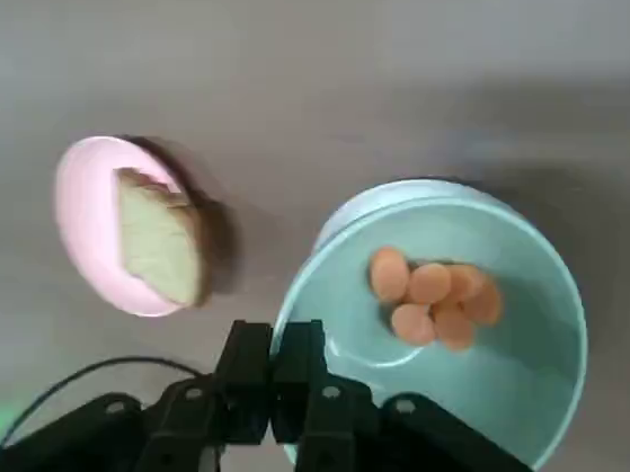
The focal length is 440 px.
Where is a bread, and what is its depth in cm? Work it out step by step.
Location: (160, 249)
Edge pixels: (156, 184), (164, 296)
Apparent span = sqrt((164 - 156)^2 + (296 - 184)^2) = 112 px
Actual span ≈ 10.9 cm
Depth = focal length * actual span / apparent span = 440 * 10.9 / 112 = 42.8 cm
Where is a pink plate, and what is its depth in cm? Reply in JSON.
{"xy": [88, 221], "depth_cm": 49.6}
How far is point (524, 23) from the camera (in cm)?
26.5
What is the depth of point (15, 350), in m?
0.706
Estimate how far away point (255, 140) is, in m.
0.377
